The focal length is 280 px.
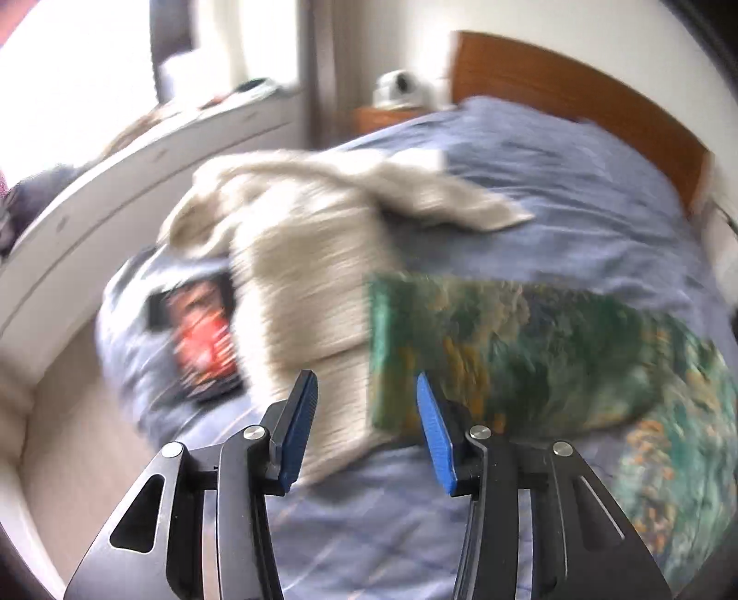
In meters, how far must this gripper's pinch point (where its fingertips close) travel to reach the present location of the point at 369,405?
0.09

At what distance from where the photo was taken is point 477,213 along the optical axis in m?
0.45

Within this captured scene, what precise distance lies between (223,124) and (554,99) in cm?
190.7

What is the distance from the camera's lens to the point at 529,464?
0.06 m

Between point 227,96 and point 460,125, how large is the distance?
1.59 m

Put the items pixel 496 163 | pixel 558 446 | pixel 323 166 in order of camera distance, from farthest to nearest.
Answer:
pixel 496 163, pixel 323 166, pixel 558 446

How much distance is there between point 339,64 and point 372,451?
210.7 cm

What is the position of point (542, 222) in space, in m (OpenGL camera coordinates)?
(0.360, 0.172, -0.486)

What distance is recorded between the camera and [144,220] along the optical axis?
43.63 inches

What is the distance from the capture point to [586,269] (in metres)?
0.40

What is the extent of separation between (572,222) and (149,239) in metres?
1.78

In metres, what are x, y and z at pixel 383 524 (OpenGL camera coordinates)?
(0.013, -0.172, -0.176)

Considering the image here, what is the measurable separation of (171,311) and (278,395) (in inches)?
7.33

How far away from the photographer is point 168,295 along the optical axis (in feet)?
0.97

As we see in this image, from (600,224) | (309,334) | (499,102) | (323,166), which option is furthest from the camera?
(499,102)

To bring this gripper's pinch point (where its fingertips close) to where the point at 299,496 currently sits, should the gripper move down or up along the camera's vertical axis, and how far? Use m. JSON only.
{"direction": "down", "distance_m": 0.117}

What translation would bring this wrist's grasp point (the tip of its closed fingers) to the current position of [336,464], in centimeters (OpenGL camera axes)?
(-2.4, -9.0, -6.8)

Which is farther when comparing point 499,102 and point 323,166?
point 499,102

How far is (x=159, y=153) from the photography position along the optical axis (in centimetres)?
102.8

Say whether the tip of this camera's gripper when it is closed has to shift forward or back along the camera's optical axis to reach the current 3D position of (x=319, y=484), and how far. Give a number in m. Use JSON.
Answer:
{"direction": "forward", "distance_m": 0.062}

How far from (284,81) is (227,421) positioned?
206.4 centimetres

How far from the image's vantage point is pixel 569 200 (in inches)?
24.01

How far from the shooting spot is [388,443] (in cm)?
21.7

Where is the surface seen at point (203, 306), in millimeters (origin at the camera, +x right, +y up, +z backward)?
(-189, -1, -291)

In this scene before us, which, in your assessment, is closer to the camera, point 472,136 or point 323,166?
point 323,166

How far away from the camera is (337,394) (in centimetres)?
23.0

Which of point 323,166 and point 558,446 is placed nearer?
point 558,446
